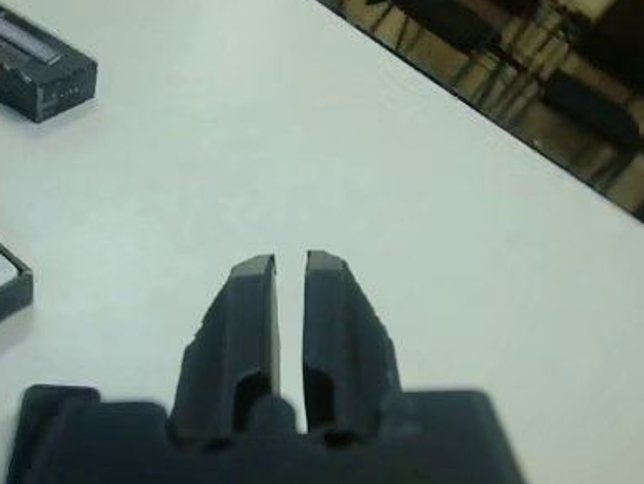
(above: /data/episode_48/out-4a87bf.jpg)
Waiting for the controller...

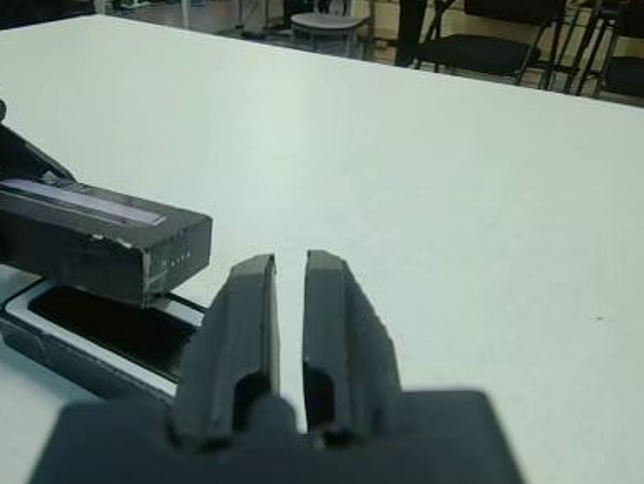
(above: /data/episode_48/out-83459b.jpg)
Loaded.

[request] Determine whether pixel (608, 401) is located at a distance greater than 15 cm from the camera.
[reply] Yes.
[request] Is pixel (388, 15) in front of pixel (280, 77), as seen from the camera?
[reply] No.
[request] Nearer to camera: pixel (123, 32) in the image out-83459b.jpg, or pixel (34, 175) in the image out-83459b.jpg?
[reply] In the depth comparison of pixel (123, 32) in the image out-83459b.jpg and pixel (34, 175) in the image out-83459b.jpg, the closer one is pixel (34, 175) in the image out-83459b.jpg.
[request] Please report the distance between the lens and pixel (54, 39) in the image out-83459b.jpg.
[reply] Pixel (54, 39) in the image out-83459b.jpg has a depth from the camera of 73.0 cm.
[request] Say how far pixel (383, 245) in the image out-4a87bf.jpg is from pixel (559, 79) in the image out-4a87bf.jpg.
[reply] A straight line from pixel (383, 245) in the image out-4a87bf.jpg to pixel (559, 79) in the image out-4a87bf.jpg would be 227.6 cm long.
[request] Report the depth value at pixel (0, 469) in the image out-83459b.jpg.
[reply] Pixel (0, 469) in the image out-83459b.jpg lies at roughly 16.0 cm from the camera.
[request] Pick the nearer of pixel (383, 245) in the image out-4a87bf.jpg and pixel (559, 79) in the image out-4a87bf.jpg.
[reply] Comparing how far pixel (383, 245) in the image out-4a87bf.jpg and pixel (559, 79) in the image out-4a87bf.jpg are from the camera, the nearer is pixel (383, 245) in the image out-4a87bf.jpg.
